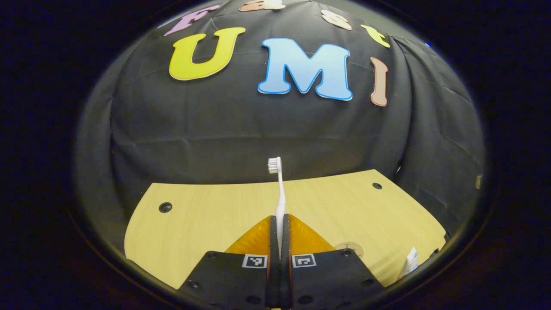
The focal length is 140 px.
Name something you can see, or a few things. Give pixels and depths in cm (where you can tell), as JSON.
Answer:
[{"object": "white slim toothbrush", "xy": [281, 203], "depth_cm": 15.0}, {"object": "white toothpaste tube", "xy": [411, 261]}, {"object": "round cork coaster", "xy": [354, 247]}]

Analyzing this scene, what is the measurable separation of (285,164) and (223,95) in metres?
0.405

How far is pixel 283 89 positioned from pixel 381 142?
65.7 cm

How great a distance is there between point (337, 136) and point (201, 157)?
600mm

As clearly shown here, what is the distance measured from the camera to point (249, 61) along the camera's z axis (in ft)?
1.340

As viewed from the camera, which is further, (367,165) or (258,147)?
(367,165)

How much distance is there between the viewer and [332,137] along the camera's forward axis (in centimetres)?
56.4

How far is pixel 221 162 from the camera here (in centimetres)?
52.1

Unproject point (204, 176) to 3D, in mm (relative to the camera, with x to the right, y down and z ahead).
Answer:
(-309, 99, 529)

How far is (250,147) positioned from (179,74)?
0.498m

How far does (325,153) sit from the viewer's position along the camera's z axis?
0.585 meters

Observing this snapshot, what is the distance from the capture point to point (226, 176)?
21.38 inches

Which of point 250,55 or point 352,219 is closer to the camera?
point 352,219

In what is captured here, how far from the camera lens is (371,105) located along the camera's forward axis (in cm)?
53.0

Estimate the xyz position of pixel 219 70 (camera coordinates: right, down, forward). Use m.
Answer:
(-0.223, -0.386, 0.401)

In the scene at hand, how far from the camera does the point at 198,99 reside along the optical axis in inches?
16.79

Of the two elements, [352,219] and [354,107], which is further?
[354,107]

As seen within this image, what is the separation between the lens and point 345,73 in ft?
1.463
